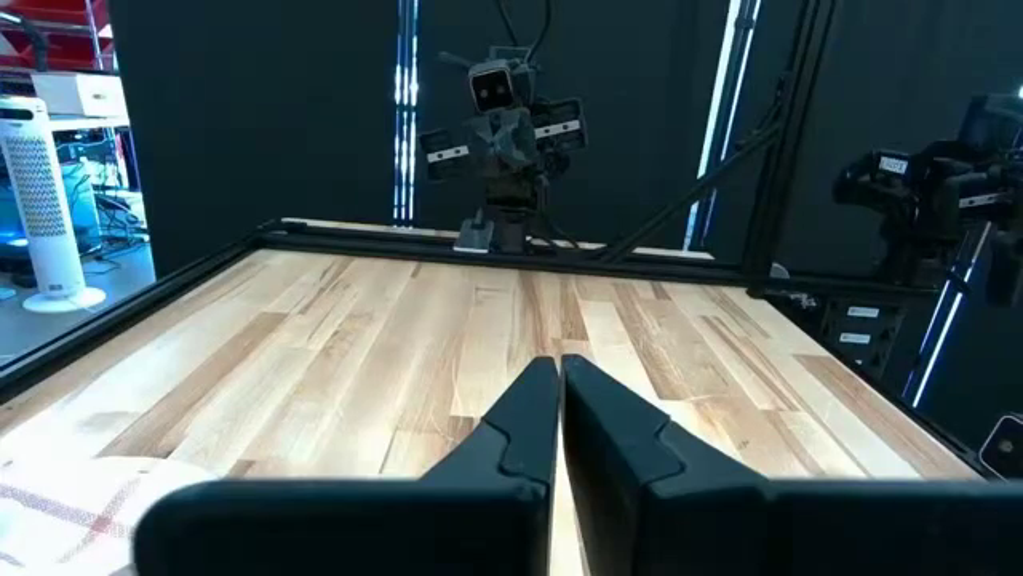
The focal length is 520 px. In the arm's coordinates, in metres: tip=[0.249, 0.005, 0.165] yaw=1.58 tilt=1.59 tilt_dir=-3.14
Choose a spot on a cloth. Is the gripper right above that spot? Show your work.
Cloth: pixel (75, 504)
Spot straight below the gripper: below the picture
Offset right in the picture ≈ -0.254 m
Offset up in the picture ≈ 0.146 m
Picture right, in the arm's axes = (cos(yaw), sin(yaw)) = (cos(1.58), sin(1.58)) = (-0.009, 1.000)
Picture up, in the arm's axes = (-sin(yaw), cos(yaw)) = (-1.000, -0.009)
Move = offset right × picture right + offset up × picture up = -0.254 × (-0.009, 1.000) + 0.146 × (-1.000, -0.009) = (-0.144, -0.255) m
Goal = tip + move = (0.249, 0.005) + (-0.144, -0.255) = (0.105, -0.250) m
Length of the move = √((-0.144)² + (-0.255)²) = 0.293 m
Lined up (within 0.02 m)? 0.293 ≥ 0.02, so no
